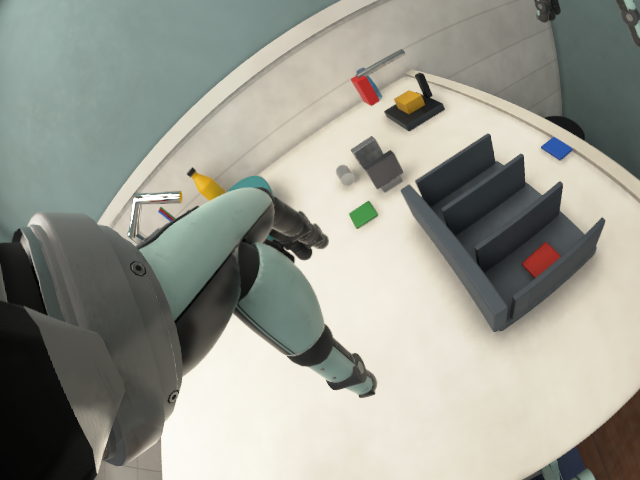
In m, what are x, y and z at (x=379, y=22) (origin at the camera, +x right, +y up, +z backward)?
(0.214, 0.781, -0.730)

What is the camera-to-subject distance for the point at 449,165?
40.7 centimetres

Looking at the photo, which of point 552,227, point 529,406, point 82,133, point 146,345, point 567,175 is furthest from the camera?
point 82,133

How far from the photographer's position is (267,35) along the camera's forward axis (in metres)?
0.706

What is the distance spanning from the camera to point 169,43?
24.91 inches

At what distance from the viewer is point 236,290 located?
0.257 ft

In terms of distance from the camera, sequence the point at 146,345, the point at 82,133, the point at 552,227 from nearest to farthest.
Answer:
1. the point at 146,345
2. the point at 552,227
3. the point at 82,133

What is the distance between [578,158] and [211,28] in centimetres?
105.3

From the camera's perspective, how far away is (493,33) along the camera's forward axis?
76.9 centimetres

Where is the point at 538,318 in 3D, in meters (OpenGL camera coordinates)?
(0.291, -0.105, -0.265)

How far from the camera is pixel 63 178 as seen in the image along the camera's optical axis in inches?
30.95

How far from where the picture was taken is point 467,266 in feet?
0.954

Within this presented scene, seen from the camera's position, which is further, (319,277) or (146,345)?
(319,277)

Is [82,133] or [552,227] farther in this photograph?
[82,133]

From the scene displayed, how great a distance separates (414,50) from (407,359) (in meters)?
1.045

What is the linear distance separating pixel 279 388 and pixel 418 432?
0.256 metres

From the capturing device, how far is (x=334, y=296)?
0.489 m

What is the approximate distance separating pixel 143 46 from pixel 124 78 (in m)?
0.135

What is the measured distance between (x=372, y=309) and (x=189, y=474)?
22.10 inches

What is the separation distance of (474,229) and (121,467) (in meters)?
1.797

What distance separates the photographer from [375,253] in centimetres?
49.4

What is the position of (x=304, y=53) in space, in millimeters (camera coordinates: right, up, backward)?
(-53, 643, -774)

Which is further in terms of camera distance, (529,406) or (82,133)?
(82,133)
